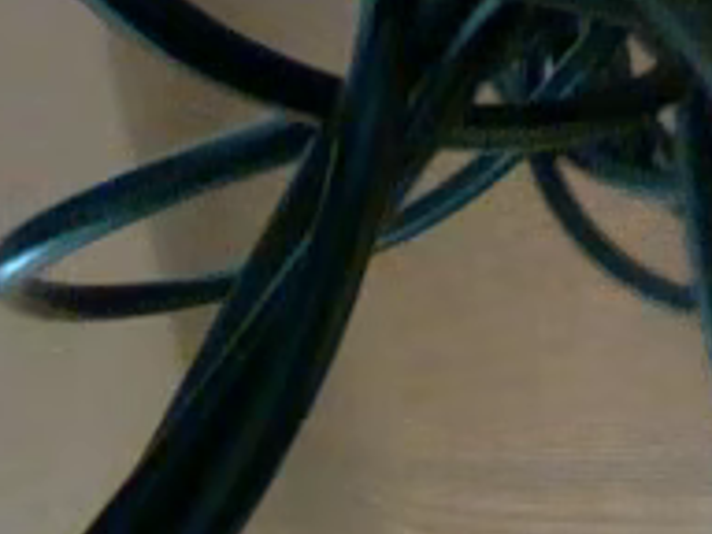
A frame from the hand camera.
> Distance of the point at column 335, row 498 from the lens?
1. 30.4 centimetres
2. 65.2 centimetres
2.
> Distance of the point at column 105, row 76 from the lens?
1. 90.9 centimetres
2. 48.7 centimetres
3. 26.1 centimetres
1.
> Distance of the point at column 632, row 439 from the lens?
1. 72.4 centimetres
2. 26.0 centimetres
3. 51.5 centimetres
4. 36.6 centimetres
4.
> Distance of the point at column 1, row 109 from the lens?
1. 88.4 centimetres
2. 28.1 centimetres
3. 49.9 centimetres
1.
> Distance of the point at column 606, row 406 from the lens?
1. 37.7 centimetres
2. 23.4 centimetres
1.
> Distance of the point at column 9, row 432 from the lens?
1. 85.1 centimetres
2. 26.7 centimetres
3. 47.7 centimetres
1.
